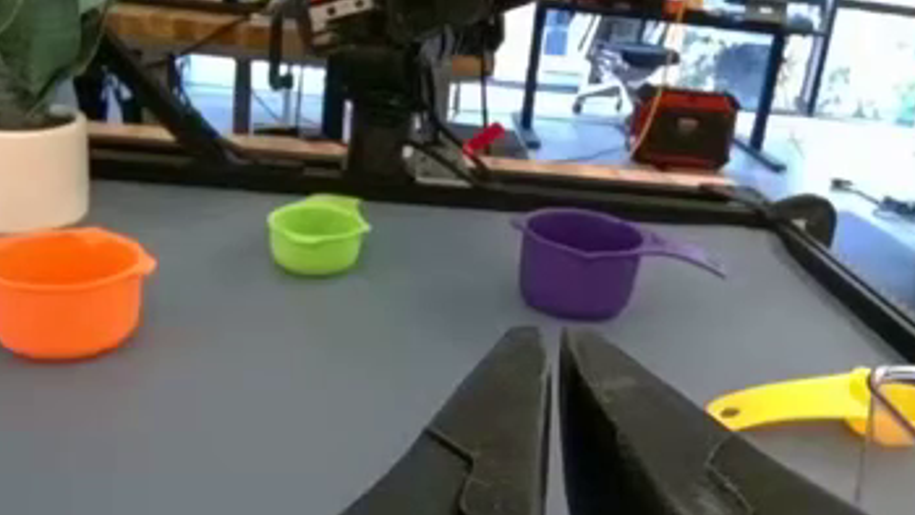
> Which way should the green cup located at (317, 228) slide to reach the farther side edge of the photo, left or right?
right
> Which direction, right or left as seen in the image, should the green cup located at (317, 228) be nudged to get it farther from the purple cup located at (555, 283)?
left
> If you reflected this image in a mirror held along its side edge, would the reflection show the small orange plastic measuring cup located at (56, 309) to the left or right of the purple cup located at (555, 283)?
right
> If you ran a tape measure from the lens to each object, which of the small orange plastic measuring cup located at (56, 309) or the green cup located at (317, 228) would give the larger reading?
the green cup
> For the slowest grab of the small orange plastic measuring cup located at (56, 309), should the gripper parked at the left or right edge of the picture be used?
right
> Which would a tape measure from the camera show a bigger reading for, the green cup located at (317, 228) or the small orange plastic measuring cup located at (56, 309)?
the green cup
